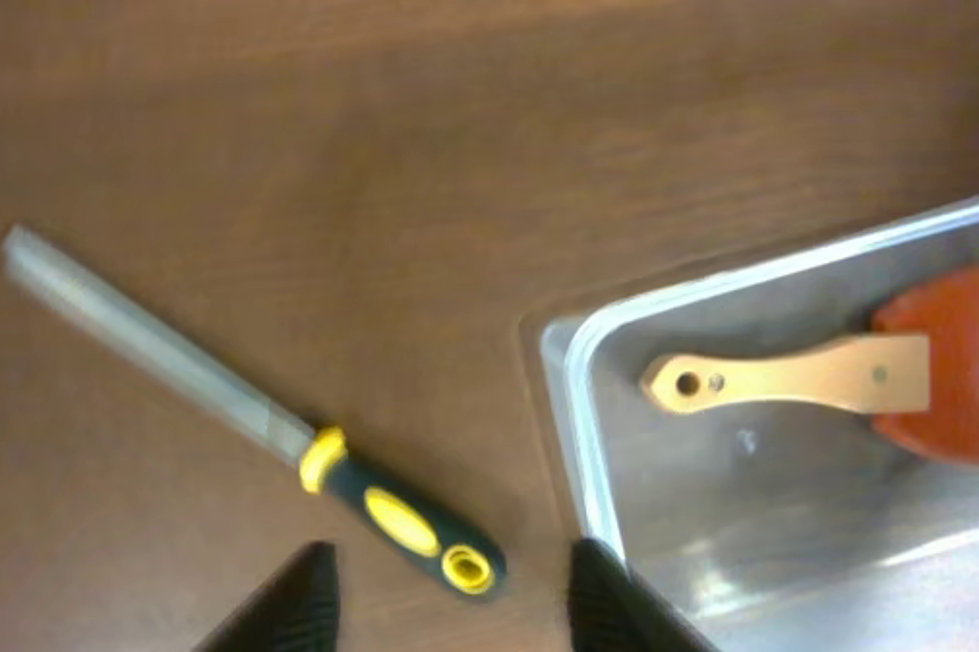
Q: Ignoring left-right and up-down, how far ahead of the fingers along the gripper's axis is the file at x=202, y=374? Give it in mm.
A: The file at x=202, y=374: 172 mm.
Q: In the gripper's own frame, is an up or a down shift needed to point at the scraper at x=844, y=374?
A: It's down.
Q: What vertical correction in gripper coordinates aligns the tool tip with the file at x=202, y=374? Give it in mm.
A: The gripper should go 59 mm down.
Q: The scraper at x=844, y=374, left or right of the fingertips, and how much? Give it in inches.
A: Maybe 6.8 in to the right.
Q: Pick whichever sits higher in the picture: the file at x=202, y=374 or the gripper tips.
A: In the picture, the file at x=202, y=374 appears higher than the gripper tips.
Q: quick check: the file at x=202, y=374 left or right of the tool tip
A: Left, I think.
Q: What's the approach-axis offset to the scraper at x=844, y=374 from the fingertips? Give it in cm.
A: 17.6 cm or so.
